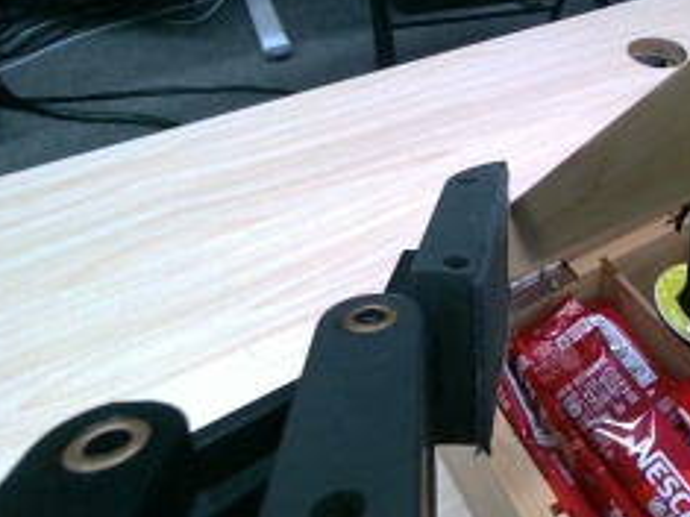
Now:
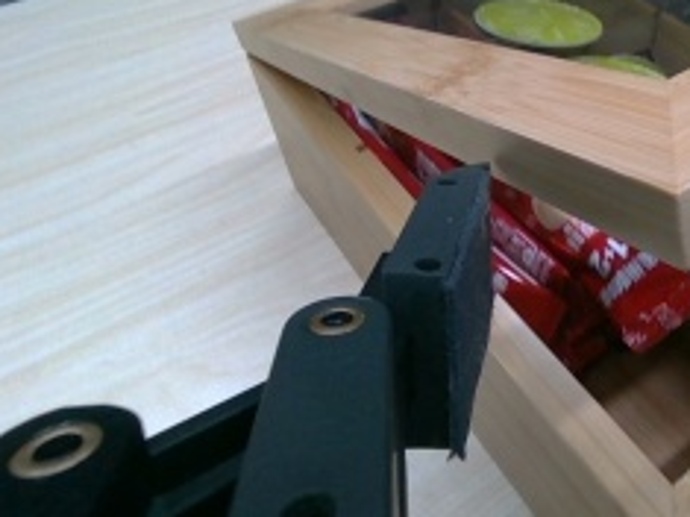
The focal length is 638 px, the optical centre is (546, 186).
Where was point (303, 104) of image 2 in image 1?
hidden
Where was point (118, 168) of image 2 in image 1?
[232, 387]
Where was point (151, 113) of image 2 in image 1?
[265, 309]
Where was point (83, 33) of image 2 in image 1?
[194, 189]
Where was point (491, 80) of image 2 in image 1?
out of view
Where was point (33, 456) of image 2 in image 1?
on the gripper
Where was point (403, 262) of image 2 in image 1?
on the gripper
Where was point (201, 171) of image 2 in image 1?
hidden
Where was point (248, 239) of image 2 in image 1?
hidden
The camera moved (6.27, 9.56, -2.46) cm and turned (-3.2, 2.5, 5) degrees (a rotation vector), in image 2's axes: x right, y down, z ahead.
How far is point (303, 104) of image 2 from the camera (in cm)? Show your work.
Match in image 1: hidden, so can't triangulate
Estimated depth ≈ 22.3 cm
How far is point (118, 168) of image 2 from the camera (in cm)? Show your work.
Match in image 1: (232, 387)
Lens distortion: small
With the camera's turn undone = (232, 387) rotated by (3.2, -2.5, -5) degrees = (220, 380)
Disparity in y = 380 - 168 = 212 px
Pixels from centre = 380 - 186 = 194 px
Depth = (focal length · move down - pixels from centre · move ahead) / disparity = (638 · 9.56 - 194 · (-2.46)) / 212 = (6099.28 - (-477.24)) / 212 = 6576.52 / 212 = 31.0 cm
